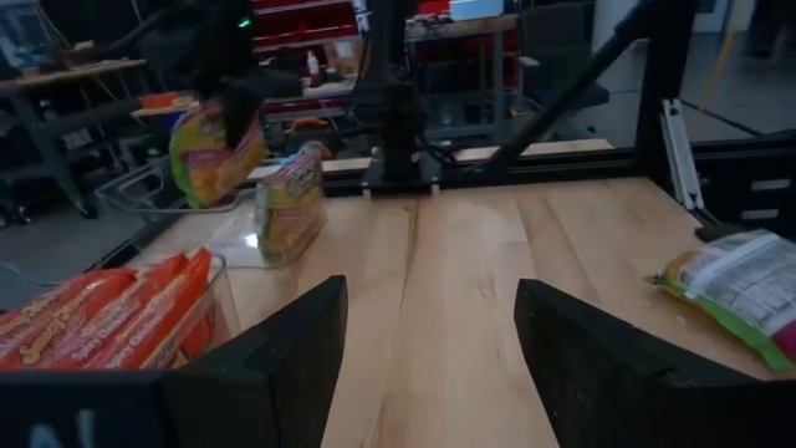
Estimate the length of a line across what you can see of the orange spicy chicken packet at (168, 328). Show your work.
Actual span: about 2.9 cm
Endpoints: (147, 308), (182, 341)
Span in pixels = sqrt((182 - 147)^2 + (341 - 308)^2) = 48 px
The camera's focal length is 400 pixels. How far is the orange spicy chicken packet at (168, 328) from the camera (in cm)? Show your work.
Depth = focal length * actual span / span in pixels = 400 * 2.9 / 48 = 24.2 cm
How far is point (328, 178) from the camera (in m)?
0.694
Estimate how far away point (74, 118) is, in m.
3.085
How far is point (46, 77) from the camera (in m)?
2.872
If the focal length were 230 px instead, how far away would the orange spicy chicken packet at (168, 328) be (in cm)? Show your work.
Depth = focal length * actual span / span in pixels = 230 * 2.9 / 48 = 13.9 cm
